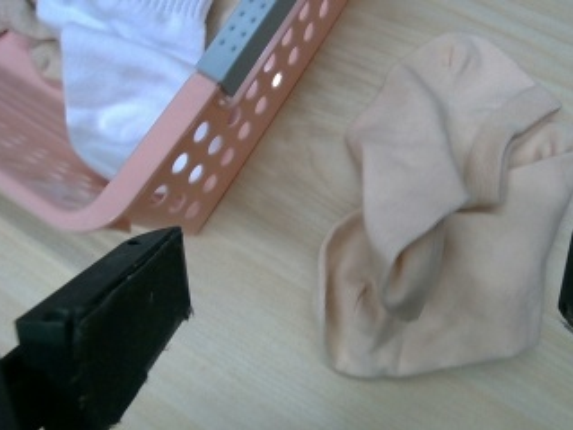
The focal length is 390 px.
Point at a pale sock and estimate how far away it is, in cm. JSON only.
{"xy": [132, 40], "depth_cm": 19.7}
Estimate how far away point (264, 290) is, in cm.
19.4
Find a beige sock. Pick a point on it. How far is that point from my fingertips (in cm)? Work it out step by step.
Where the fingertips would meet: pixel (369, 245), depth ~ 11.2 cm
Beige sock: pixel (433, 256), depth ~ 15.1 cm
Forward = object depth - fingertip depth = 15.1 - 11.2 = 3.9 cm
Right of the fingertips ~ 2.8 cm
Down from the fingertips ~ 0.7 cm
Distance = sqrt(forward**2 + right**2 + down**2) = sqrt(3.9**2 + 2.8**2 + 0.7**2) = 4.9 cm
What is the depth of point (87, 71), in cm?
19.1
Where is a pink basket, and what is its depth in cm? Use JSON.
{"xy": [8, 98], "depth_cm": 22.9}
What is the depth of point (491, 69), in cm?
20.5
